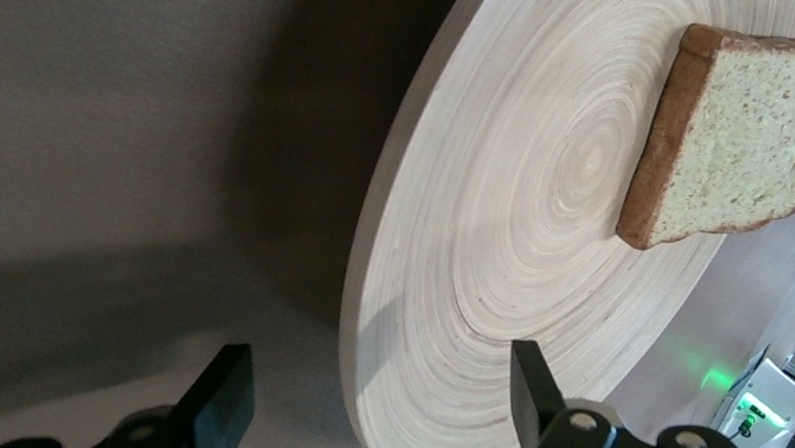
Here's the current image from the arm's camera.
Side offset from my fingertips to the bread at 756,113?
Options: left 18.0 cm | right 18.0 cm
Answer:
right 18.0 cm
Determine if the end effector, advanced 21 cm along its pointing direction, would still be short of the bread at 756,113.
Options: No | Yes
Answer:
No
